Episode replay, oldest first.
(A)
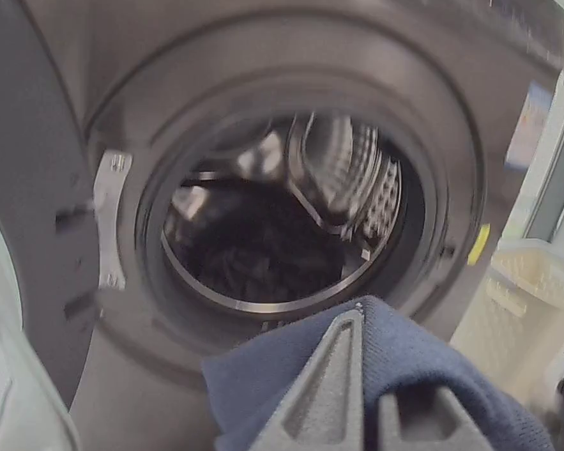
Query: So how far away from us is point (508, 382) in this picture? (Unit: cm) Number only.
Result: 64.2
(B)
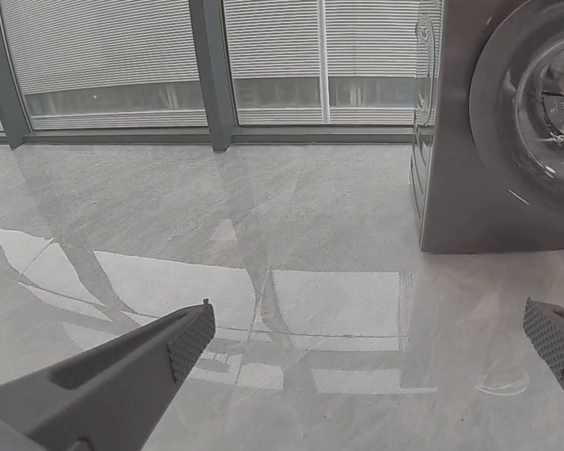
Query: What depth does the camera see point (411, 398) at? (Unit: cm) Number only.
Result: 58.2
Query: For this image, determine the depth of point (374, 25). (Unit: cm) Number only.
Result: 111.5
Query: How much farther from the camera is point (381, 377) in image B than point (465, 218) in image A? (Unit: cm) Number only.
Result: 24.8
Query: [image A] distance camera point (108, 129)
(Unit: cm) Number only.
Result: 25.0
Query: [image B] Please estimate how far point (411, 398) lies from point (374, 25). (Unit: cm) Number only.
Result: 124.6
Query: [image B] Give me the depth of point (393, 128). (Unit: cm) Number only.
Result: 134.9
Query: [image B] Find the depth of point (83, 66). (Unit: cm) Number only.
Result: 153.0
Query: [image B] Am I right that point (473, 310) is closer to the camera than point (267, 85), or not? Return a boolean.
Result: true
